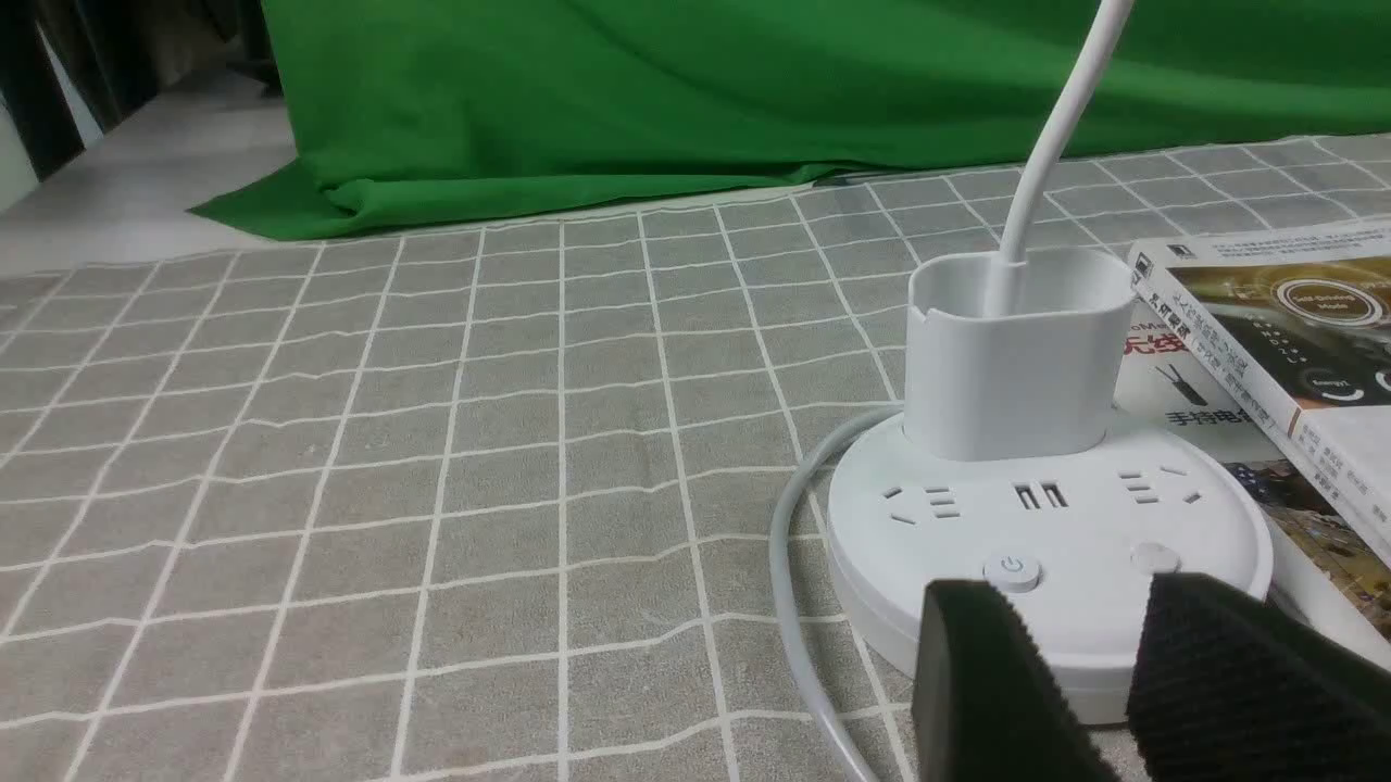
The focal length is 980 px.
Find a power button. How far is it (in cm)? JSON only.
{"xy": [1012, 571], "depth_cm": 29.4}
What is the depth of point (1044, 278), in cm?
31.8
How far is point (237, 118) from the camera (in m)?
0.82
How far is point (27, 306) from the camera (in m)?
0.57
